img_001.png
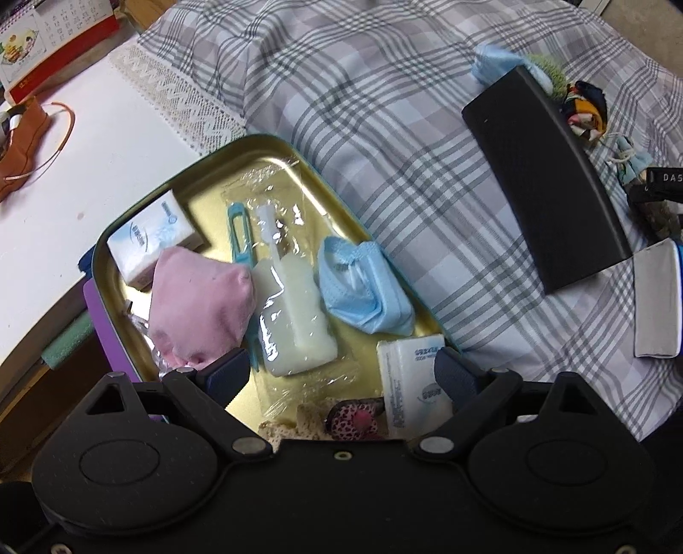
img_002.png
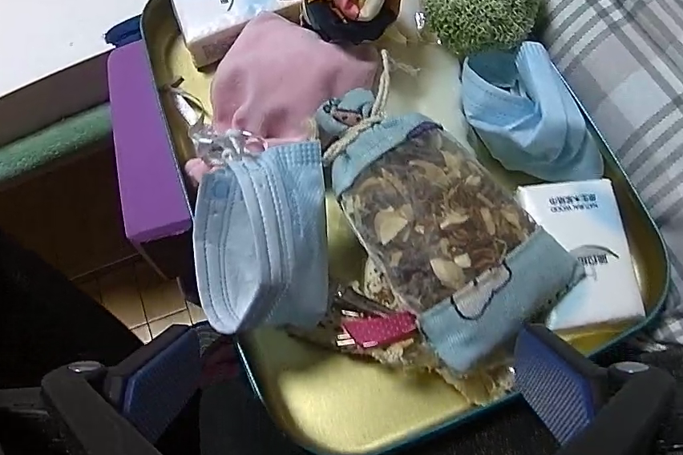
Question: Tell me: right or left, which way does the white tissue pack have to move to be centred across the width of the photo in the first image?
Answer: Right

